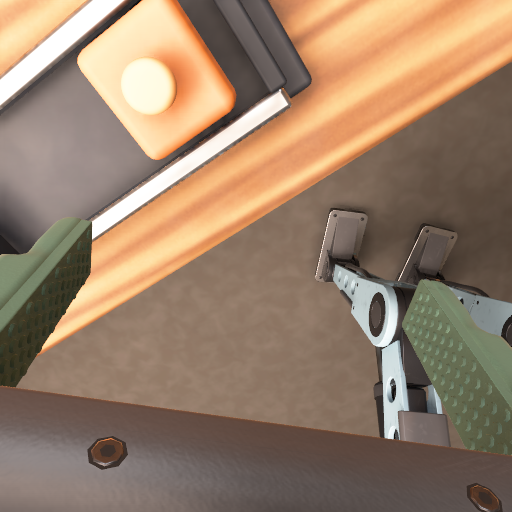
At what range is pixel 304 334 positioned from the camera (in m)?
1.23

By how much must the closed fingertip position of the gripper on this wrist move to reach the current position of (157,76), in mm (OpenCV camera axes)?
(-39, -77, 21)

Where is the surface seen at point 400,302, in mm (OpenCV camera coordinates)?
(206, 66, 636)

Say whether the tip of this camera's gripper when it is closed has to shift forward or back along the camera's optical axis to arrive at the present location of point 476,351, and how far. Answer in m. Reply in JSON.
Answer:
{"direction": "back", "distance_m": 0.034}

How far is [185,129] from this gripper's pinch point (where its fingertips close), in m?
0.09

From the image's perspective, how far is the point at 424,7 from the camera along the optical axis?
229 millimetres

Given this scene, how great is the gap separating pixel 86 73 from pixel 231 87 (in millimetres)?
63

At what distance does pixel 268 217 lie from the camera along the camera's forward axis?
1.07m

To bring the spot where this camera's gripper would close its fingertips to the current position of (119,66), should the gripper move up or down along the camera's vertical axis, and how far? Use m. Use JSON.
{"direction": "up", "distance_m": 0.087}

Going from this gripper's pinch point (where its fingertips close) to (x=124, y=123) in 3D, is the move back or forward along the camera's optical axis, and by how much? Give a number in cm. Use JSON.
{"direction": "forward", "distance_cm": 4.8}

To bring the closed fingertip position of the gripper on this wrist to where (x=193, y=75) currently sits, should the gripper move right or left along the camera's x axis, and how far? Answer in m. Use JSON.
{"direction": "left", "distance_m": 0.027}

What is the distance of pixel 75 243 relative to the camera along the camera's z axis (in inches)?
5.05

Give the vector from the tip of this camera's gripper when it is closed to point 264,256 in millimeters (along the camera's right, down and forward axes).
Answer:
(21, -6, 969)

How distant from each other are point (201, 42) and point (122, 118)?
0.157ft

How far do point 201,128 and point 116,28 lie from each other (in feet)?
0.17

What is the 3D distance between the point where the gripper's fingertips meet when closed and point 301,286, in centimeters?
101.9

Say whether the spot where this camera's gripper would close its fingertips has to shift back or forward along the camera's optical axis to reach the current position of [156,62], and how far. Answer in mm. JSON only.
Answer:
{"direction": "forward", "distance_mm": 20}

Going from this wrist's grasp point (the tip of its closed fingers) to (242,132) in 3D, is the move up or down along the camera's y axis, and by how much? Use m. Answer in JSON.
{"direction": "up", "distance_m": 0.070}

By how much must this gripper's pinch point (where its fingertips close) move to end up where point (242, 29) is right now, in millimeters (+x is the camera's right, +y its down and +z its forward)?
(-6, -108, 47)

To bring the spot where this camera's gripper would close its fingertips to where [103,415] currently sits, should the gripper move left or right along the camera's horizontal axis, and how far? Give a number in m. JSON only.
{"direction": "left", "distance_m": 0.021}
